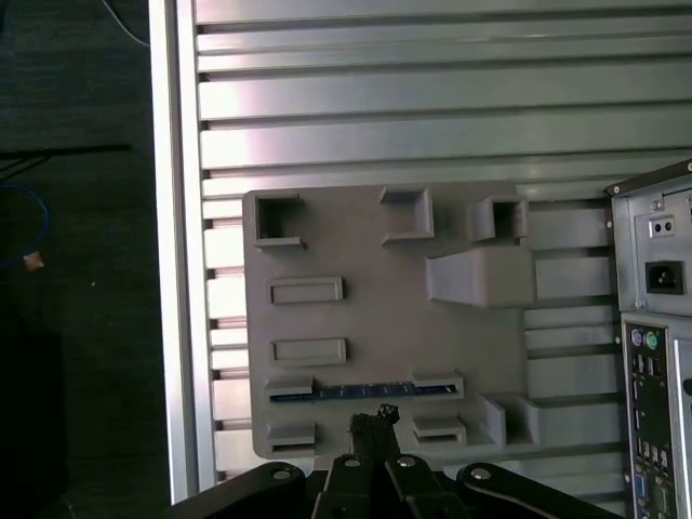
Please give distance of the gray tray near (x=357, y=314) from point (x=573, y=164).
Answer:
8.4 inches.
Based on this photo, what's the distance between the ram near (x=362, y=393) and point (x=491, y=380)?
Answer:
4.1 inches.
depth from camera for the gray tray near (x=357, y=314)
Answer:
13.1 inches.
